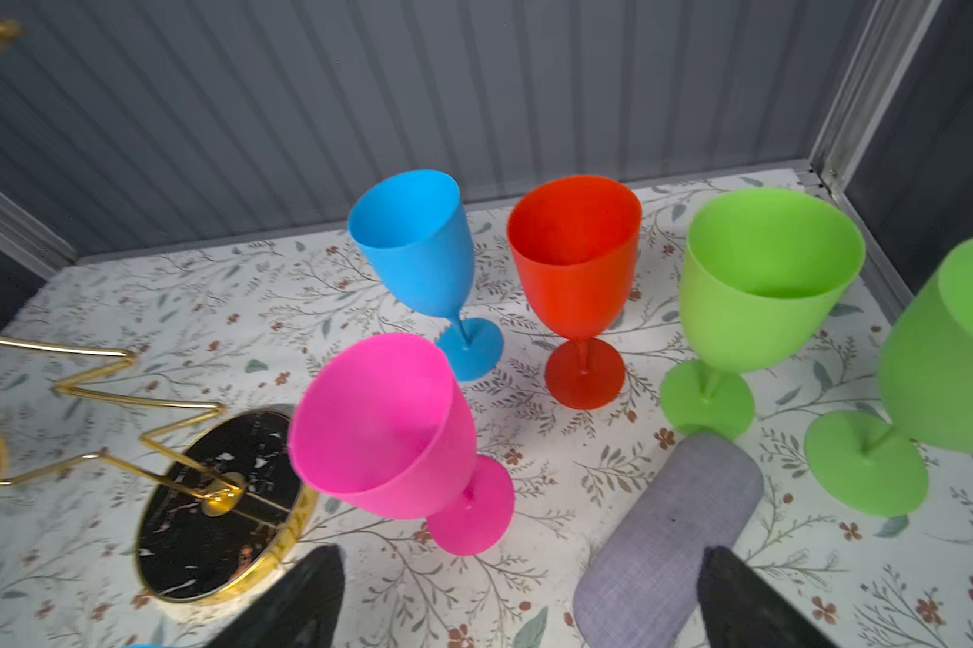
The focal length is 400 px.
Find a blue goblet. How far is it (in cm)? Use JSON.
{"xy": [422, 251], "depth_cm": 26.6}
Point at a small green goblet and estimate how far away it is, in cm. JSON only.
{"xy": [775, 251], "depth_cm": 24.5}
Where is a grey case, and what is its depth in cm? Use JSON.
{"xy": [634, 596], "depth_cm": 24.1}
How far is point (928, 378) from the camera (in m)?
0.19
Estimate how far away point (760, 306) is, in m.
0.19
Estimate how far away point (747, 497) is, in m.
0.26
